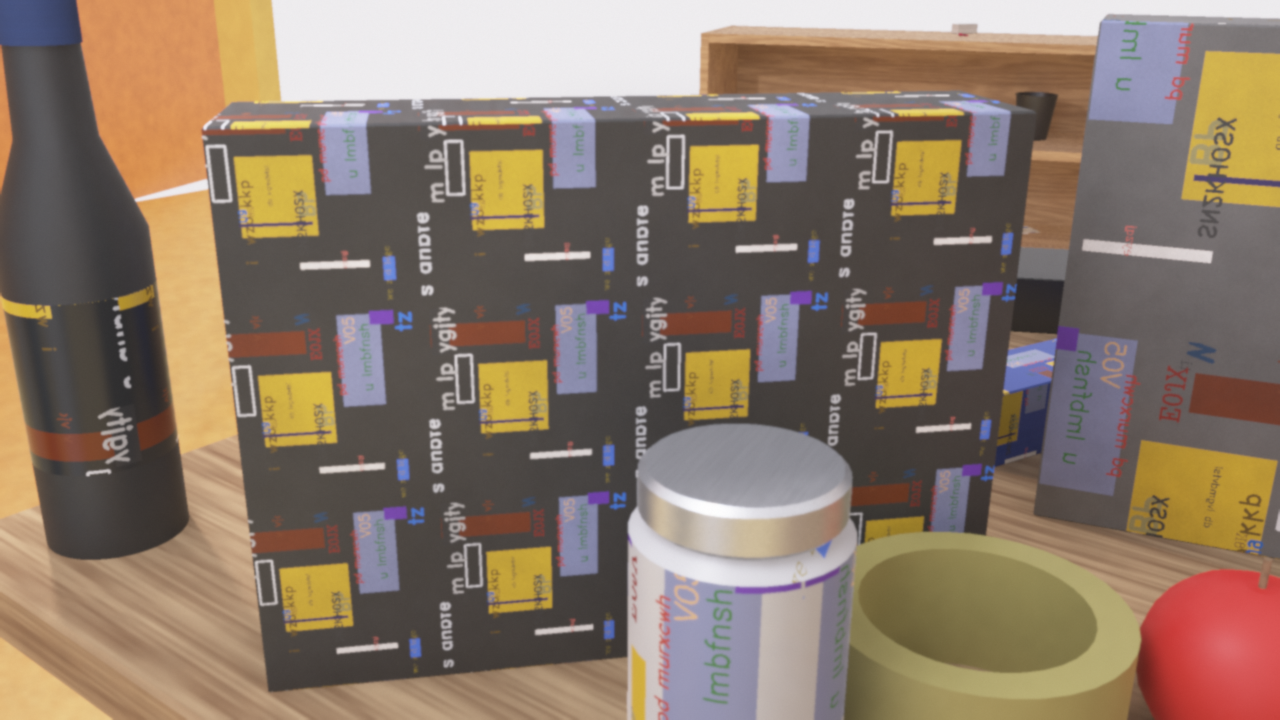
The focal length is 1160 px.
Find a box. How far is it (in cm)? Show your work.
Position in the image: (582, 331)
Endpoints: (233, 399), (1011, 322)
Size in the image = √((1011 - 233)² + (399 - 322)²) = 782 px
True size ≈ 26.9 cm
Depth = focal length · true size / size in the image = 1160 · 26.9 / 782 = 39.9 cm
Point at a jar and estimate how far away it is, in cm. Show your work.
Position in the image: (740, 577)
Endpoints: (628, 572), (854, 572)
Size in the image = 854 - 628 = 226 px
True size ≈ 6.1 cm
Depth = focal length · true size / size in the image = 1160 · 6.1 / 226 = 31.3 cm
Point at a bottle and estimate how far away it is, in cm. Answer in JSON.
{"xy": [82, 306], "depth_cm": 46.8}
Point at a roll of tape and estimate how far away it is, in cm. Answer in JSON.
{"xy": [984, 629], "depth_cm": 42.7}
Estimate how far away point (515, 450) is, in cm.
40.0
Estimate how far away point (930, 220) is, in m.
0.40
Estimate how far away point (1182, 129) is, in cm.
47.3
